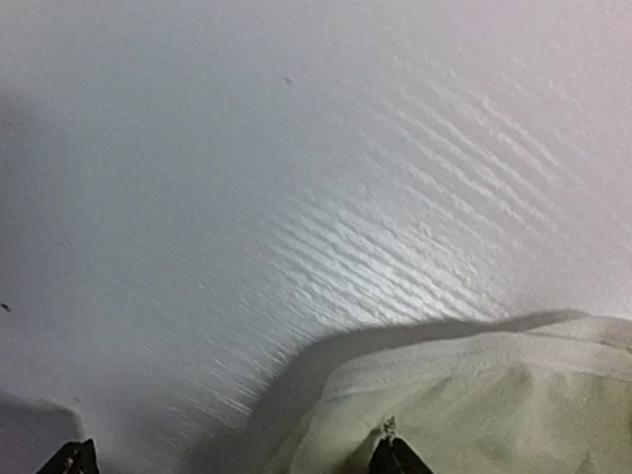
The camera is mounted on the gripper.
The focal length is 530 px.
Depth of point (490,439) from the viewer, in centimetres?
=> 11.8 centimeters
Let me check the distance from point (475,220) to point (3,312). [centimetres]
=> 11.0 centimeters
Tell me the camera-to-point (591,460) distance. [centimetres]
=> 12.7 centimeters
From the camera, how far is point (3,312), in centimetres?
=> 9.7 centimeters
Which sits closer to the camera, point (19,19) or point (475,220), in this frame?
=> point (19,19)
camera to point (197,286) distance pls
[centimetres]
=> 10.8 centimeters
